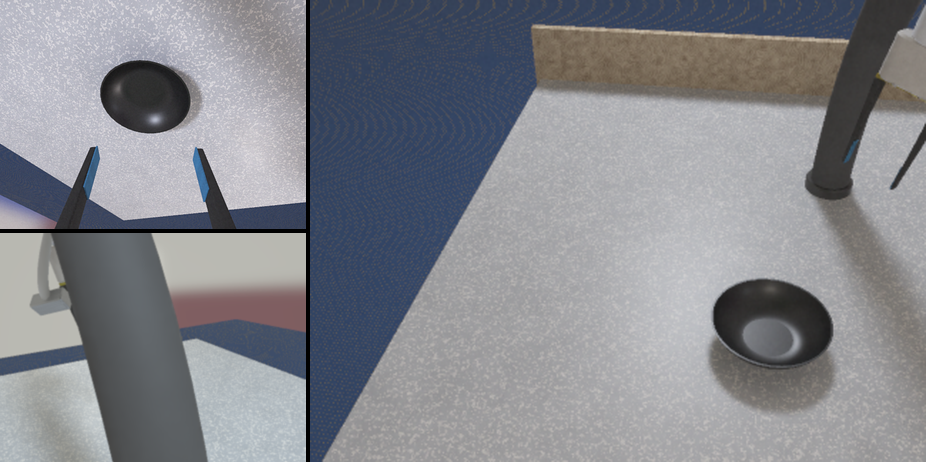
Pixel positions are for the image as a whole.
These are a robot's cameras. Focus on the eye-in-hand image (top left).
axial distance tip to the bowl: 27cm.
